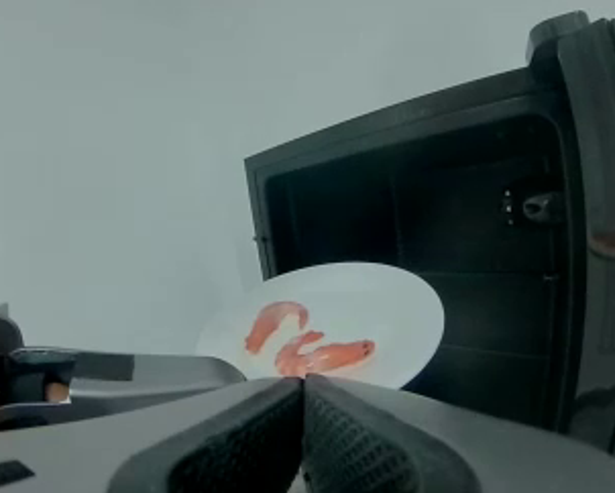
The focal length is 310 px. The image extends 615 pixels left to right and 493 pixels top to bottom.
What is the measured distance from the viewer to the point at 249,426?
79mm

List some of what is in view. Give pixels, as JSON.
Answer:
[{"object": "plate", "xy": [339, 320]}]

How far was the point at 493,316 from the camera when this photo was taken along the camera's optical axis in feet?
1.68

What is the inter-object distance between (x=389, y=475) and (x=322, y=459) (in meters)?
0.04

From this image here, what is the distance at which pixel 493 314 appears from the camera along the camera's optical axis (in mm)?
512

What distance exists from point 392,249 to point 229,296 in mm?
706

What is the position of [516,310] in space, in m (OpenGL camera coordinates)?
(0.366, -0.118, -0.483)

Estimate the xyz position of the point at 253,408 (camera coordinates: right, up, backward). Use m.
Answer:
(-0.015, -0.047, -0.084)

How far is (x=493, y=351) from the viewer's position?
52.3 centimetres

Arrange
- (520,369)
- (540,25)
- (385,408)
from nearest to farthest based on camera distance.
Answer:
(385,408)
(540,25)
(520,369)

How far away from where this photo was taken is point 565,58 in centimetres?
13.0

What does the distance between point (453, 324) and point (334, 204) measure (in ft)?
1.11

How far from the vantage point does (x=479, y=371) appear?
1.803ft

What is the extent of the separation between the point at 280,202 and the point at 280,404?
1.117 feet

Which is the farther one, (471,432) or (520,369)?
(520,369)

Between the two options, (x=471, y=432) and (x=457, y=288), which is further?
(x=457, y=288)

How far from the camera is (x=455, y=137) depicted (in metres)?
0.24

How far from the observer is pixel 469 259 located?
528 mm
